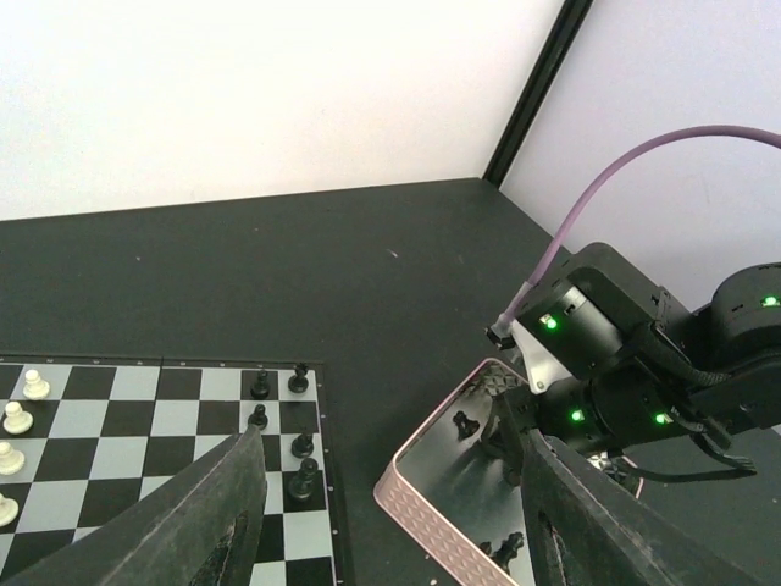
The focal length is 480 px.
How far does the pawn near (17, 421) sit to either side of the jaws? Give it in inches. Just the number. Count left as positive.
Answer:
+10.2
Do you know how far the fingertips are from the board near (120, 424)? Give it in inches. Just the number.
Answer:
13.0
How far to go forward till I'm level with the pawn near (17, 421)? Give it in inches. Just the number.
Answer:
7.1
